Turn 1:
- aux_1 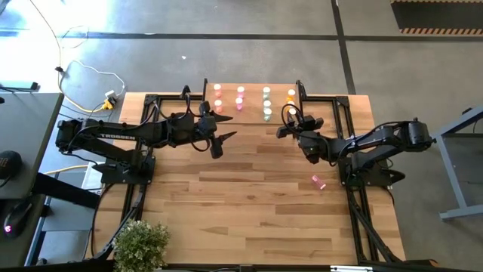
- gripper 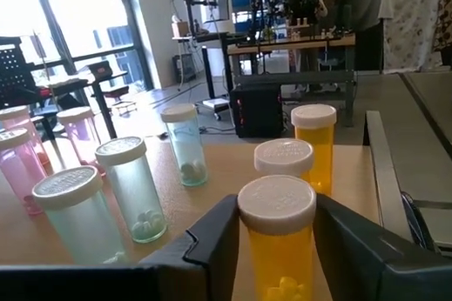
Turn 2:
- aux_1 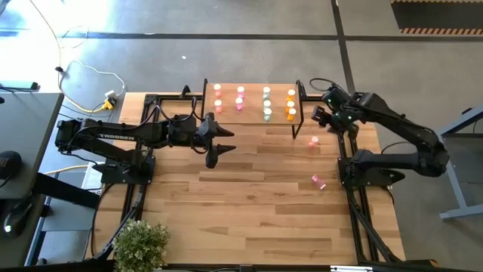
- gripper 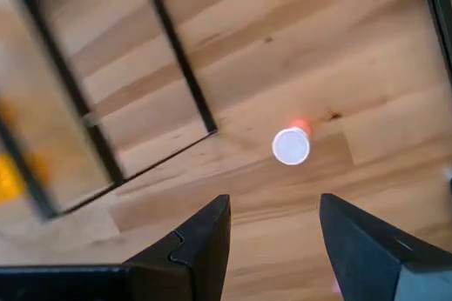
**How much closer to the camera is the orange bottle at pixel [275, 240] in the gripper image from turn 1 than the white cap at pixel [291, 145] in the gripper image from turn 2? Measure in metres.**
0.115

